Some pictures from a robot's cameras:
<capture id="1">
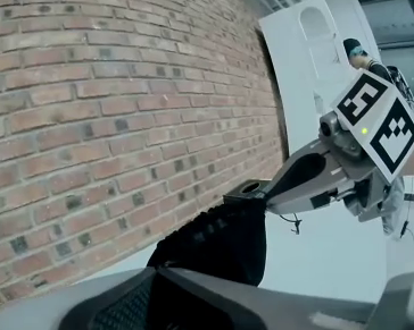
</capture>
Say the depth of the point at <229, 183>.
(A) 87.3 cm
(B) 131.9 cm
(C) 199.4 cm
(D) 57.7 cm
A

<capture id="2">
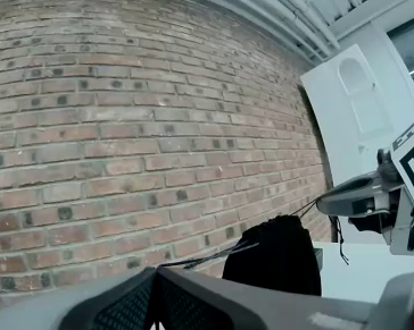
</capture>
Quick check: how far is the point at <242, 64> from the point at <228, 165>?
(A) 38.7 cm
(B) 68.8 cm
B

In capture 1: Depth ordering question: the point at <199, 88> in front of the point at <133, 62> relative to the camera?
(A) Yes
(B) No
B

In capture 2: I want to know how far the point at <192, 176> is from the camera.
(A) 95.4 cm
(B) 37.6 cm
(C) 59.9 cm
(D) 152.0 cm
C

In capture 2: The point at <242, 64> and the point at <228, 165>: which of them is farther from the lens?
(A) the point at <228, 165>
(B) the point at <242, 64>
B

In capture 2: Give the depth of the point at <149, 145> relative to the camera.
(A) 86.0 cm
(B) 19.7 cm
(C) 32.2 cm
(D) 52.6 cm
D

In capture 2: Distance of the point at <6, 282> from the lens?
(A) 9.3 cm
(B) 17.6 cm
B

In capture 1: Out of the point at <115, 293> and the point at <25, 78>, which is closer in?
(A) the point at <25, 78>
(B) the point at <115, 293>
B

